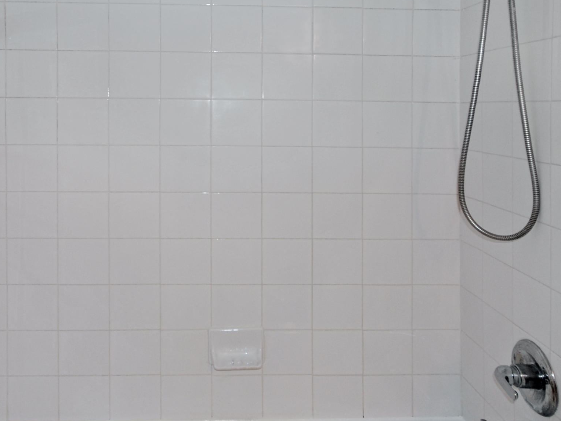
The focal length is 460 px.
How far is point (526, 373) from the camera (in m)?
1.112
